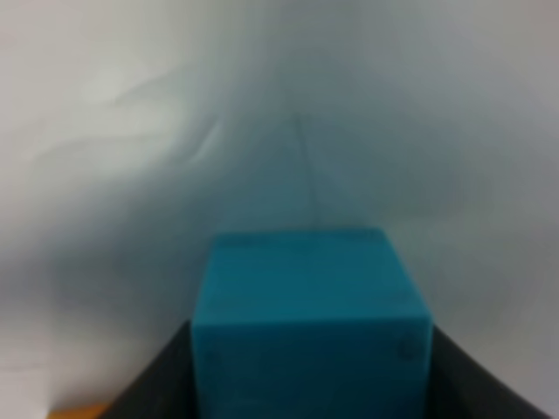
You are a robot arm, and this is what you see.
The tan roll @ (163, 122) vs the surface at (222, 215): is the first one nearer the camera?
not found
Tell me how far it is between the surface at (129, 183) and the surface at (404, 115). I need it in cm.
7.2
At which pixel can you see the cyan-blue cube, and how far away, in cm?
(312, 324), 9.6 cm
